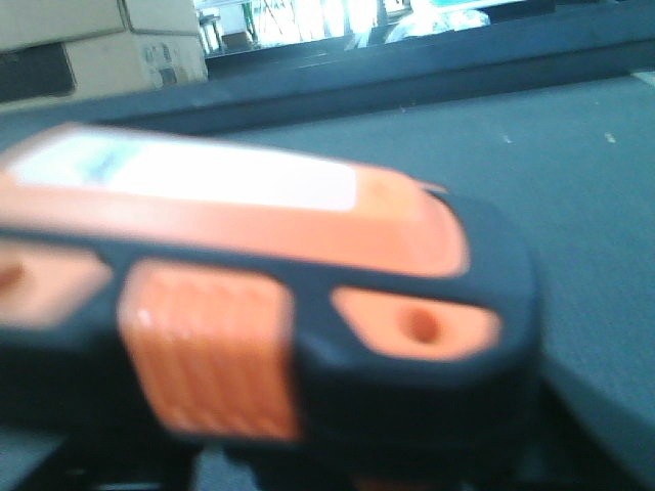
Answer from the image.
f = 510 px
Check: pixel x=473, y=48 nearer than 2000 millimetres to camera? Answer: Yep.
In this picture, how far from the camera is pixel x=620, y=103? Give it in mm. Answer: 583 millimetres.
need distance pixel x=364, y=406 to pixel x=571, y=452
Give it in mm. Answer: 35 millimetres.
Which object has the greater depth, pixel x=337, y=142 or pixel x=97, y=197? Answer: Pixel x=337, y=142.
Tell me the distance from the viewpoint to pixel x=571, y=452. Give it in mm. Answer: 74 millimetres.
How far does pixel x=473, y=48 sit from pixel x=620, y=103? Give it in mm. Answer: 195 millimetres.
